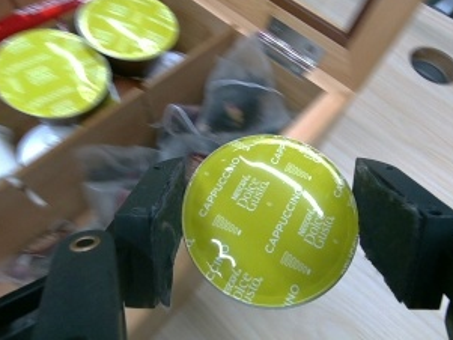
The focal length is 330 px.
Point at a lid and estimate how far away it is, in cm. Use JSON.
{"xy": [270, 217], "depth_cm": 8.3}
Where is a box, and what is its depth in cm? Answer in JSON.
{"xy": [221, 11], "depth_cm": 19.7}
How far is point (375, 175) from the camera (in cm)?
8.8
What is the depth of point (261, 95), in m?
0.17
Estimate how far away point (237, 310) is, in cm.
18.6
